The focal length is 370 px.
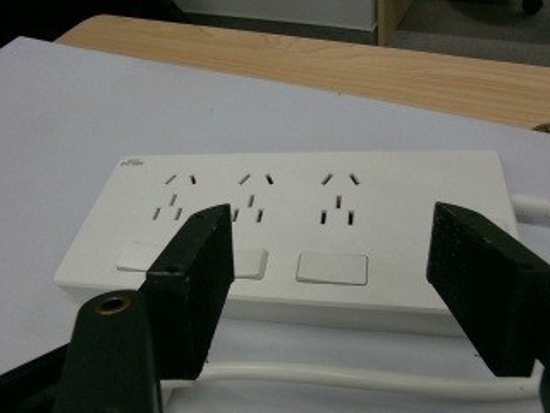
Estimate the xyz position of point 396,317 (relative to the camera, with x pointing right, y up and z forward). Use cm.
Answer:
(4.9, -4.4, 14.6)

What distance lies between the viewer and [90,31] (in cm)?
47.1

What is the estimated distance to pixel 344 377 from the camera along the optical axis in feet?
0.429

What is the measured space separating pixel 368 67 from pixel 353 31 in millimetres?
1143

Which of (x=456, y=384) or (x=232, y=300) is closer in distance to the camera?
(x=456, y=384)

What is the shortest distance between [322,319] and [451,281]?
0.266 feet

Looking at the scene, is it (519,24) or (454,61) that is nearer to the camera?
(454,61)

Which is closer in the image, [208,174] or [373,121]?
[208,174]

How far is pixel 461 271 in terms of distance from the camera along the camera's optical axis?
0.084m

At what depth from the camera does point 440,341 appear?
0.152 m

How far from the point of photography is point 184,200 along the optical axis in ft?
0.656

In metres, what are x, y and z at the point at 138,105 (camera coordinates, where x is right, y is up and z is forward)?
(-0.110, 0.082, 0.311)

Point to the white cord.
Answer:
(349, 376)

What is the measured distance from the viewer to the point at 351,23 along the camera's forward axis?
1.300 m

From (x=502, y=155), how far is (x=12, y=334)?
0.923ft

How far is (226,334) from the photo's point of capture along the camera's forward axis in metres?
0.176

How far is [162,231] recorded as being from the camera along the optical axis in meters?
0.190
